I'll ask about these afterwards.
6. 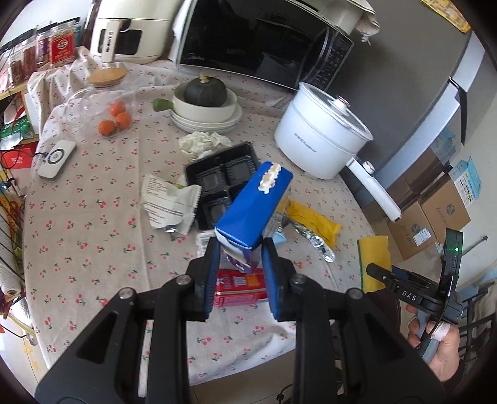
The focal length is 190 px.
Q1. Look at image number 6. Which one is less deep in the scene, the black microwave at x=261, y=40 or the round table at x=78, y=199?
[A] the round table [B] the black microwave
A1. [A] the round table

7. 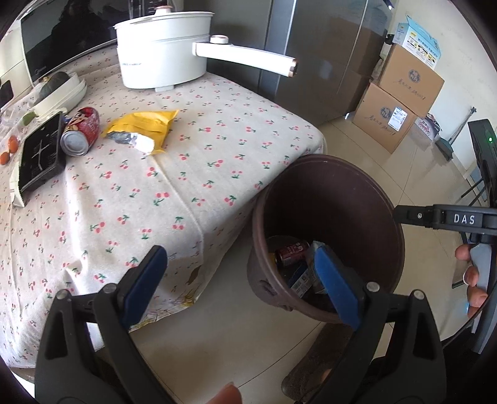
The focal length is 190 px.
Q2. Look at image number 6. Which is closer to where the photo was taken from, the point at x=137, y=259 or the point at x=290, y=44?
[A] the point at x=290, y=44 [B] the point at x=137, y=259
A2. [B] the point at x=137, y=259

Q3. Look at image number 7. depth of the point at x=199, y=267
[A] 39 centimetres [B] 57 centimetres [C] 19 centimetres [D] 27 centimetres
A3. [D] 27 centimetres

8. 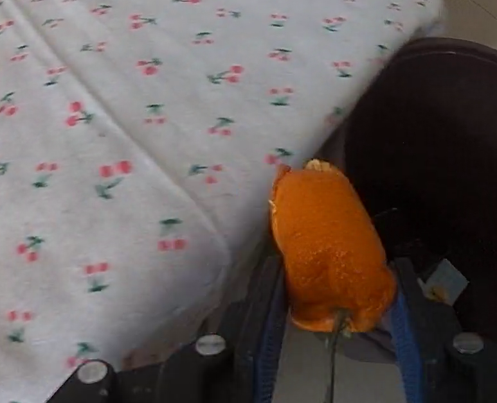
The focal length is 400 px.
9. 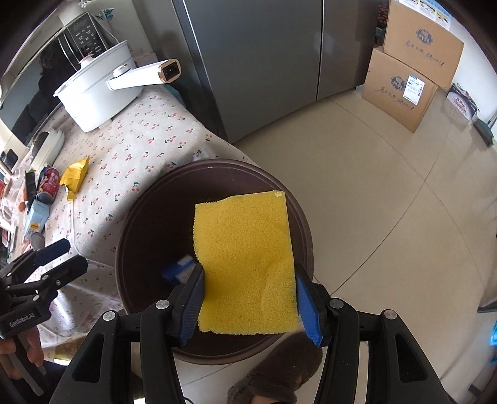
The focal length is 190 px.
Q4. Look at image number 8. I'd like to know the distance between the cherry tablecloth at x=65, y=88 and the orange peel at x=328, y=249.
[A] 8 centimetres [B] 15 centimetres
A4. [B] 15 centimetres

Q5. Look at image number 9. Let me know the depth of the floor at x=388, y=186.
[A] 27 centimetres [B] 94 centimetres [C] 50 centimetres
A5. [C] 50 centimetres

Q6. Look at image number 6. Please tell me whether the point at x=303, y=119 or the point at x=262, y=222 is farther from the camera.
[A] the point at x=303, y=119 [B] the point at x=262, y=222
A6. [A] the point at x=303, y=119

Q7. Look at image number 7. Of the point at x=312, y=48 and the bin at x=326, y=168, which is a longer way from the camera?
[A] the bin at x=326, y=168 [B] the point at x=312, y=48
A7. [B] the point at x=312, y=48

